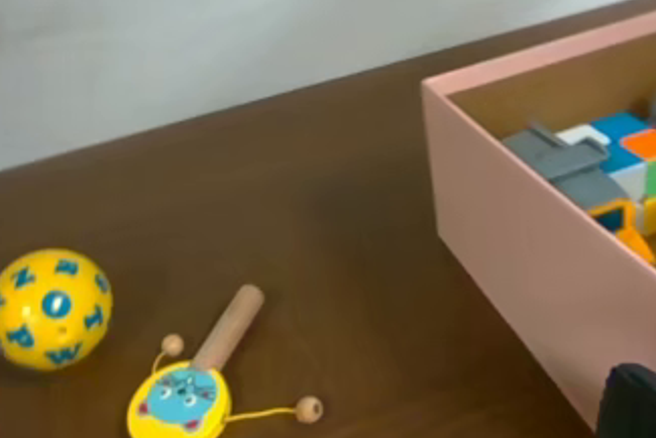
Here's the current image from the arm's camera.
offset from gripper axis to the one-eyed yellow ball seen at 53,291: 122 mm left and 133 mm down.
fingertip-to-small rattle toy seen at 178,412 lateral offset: 53 mm left.
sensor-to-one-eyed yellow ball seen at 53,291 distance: 337 mm.
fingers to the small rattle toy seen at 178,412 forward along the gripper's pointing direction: 156 mm.
